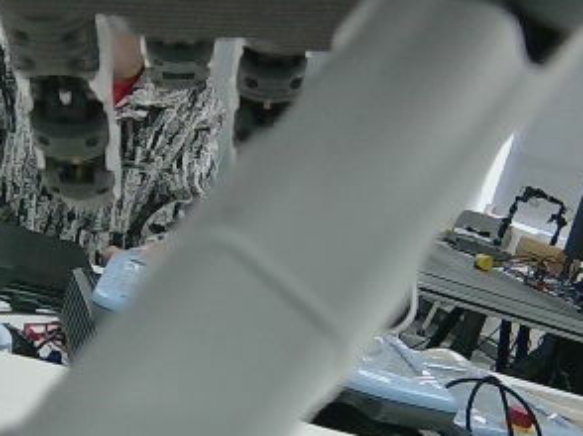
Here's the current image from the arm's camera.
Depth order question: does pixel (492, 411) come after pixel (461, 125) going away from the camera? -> Yes
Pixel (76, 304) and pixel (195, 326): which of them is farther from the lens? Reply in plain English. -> Looks like pixel (76, 304).
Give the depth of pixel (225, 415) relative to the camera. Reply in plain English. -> About 6.5 cm from the camera.
